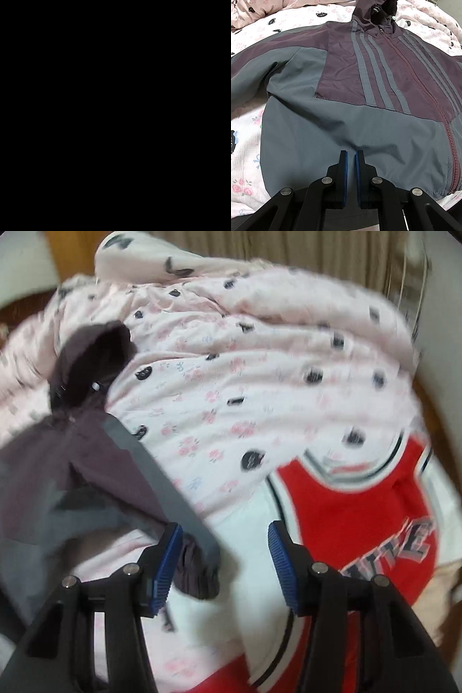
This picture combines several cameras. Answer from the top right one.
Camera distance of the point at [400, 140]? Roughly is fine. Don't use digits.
eleven centimetres
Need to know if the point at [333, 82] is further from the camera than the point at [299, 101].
yep
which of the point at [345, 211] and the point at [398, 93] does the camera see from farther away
the point at [398, 93]
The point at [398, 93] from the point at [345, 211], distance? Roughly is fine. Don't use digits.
fourteen centimetres
